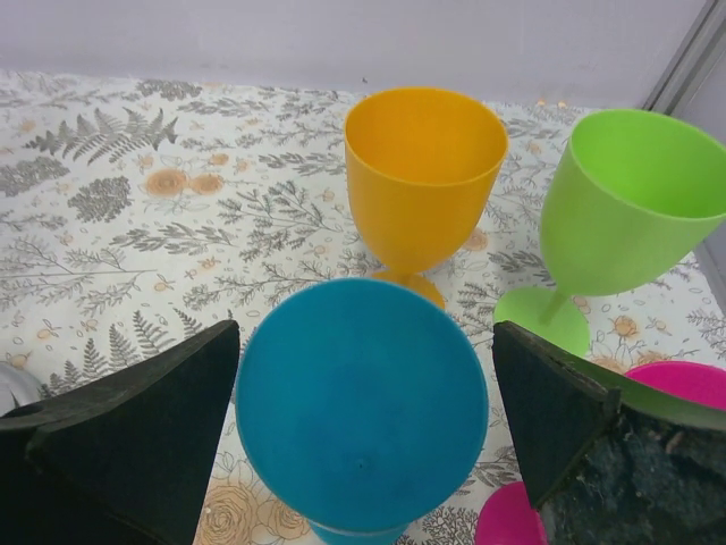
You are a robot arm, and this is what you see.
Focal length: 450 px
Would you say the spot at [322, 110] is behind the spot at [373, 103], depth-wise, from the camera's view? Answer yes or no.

Yes

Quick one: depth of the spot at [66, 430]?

Approximately 7 centimeters

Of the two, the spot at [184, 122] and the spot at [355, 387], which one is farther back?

The spot at [184, 122]

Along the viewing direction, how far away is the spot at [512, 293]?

Approximately 37 centimeters

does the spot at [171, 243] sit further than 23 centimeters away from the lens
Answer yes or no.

Yes

